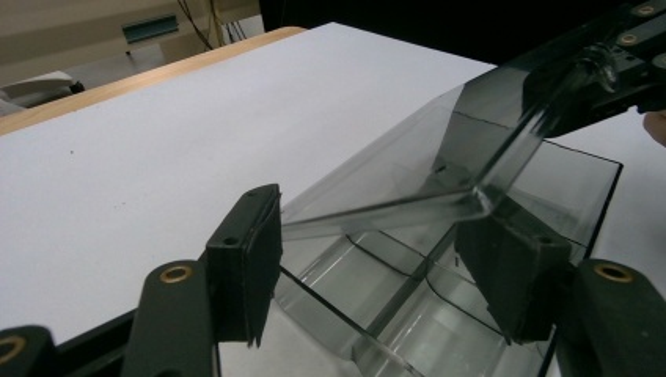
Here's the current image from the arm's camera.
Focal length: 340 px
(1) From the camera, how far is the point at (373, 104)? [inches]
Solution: 14.0 in.
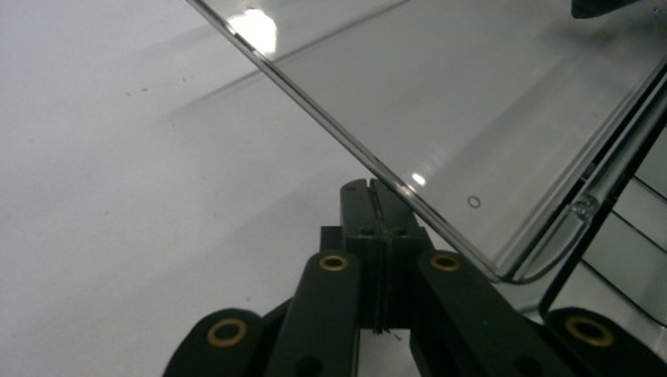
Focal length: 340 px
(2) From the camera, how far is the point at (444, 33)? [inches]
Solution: 7.2 in.
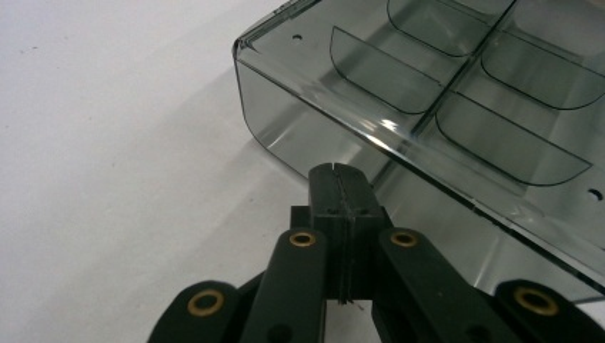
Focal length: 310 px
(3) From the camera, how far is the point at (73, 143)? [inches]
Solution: 5.2 in.
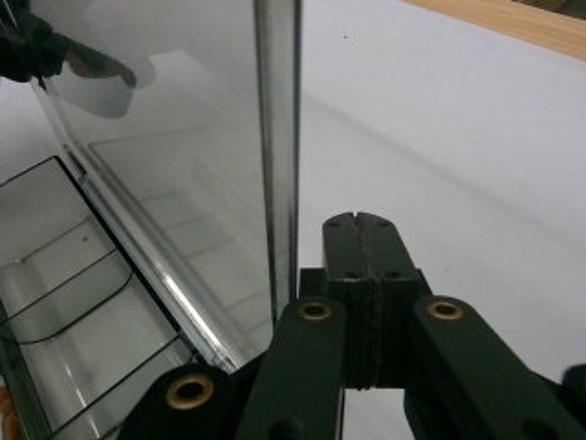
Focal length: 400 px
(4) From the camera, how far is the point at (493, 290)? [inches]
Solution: 6.7 in.
